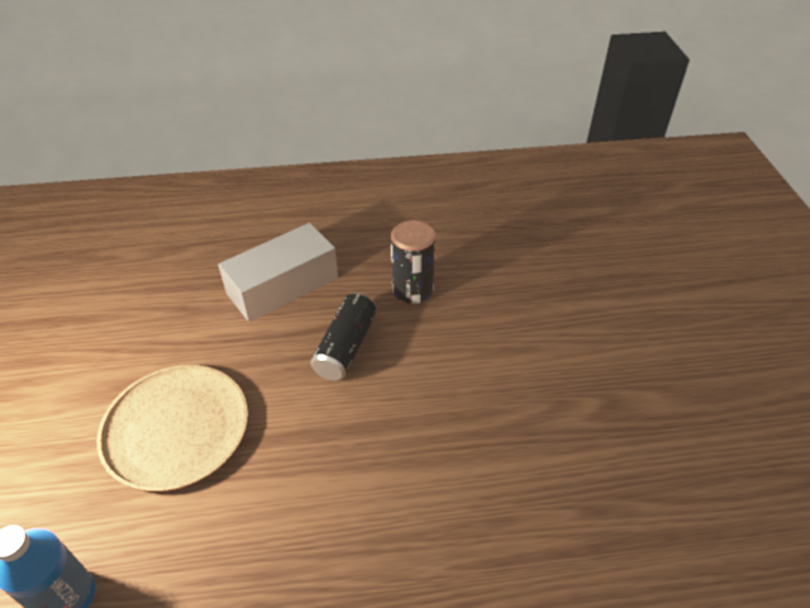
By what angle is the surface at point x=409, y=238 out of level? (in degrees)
1

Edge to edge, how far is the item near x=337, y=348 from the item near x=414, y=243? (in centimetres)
5.1

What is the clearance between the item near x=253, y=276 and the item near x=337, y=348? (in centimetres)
7.2

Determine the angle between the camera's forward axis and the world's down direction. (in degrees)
43

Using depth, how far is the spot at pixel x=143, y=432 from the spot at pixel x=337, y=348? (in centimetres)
28.0

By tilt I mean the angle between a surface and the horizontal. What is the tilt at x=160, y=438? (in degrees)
0

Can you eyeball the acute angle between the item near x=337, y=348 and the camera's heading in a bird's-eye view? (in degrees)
19

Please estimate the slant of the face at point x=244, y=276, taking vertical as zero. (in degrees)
90

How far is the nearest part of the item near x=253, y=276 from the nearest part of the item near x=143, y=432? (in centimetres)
10.7

